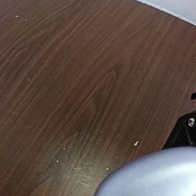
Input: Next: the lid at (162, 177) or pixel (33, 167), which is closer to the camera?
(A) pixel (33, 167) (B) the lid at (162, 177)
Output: B
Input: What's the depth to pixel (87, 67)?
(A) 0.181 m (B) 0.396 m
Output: B
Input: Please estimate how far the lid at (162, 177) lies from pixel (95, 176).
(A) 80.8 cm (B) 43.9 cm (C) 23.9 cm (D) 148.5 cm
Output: C
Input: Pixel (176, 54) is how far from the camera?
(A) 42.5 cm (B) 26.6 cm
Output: A
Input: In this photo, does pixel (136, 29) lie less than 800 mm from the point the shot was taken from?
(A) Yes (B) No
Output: A
